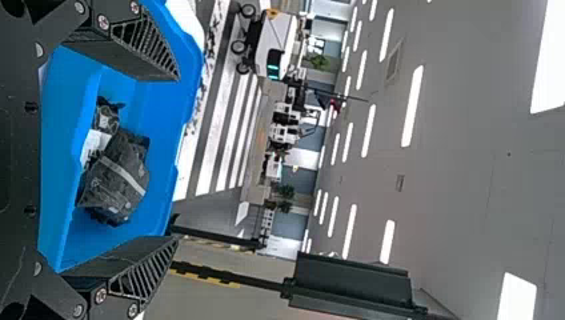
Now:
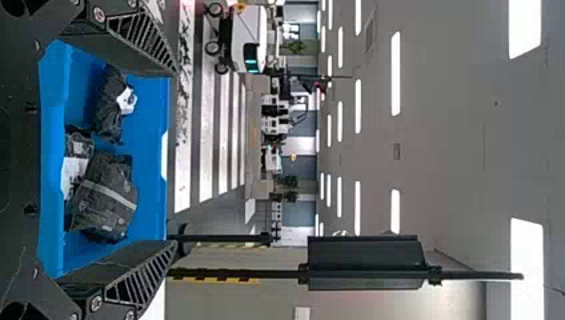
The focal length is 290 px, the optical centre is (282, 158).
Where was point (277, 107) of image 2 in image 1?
[289, 116]
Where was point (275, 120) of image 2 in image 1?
[283, 129]
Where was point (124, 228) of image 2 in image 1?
[129, 213]
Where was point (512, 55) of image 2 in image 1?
[533, 110]
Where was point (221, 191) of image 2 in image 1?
[218, 188]
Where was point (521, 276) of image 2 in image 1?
out of view
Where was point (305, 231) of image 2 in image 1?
[292, 244]
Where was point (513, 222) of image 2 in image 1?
[507, 276]
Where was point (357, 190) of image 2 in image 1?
[353, 213]
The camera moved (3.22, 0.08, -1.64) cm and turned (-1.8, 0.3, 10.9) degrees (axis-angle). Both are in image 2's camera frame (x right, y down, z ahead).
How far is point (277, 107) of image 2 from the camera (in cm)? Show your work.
Same point in image 1: (289, 116)
Lens distortion: small
Without the rotation = (289, 116) rotated by (1.8, -0.3, -10.9) degrees = (279, 106)
Parallax in x = 279 − 277 = 2 px, too small to triangulate
Depth ≈ 1030.4 cm
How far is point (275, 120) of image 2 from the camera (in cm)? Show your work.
Same point in image 1: (283, 129)
Lens distortion: small
Without the rotation = (283, 129) rotated by (1.8, -0.3, -10.9) degrees = (275, 120)
Parallax in x = 275 − 275 = 0 px, too small to triangulate
Depth ≈ 1020.3 cm
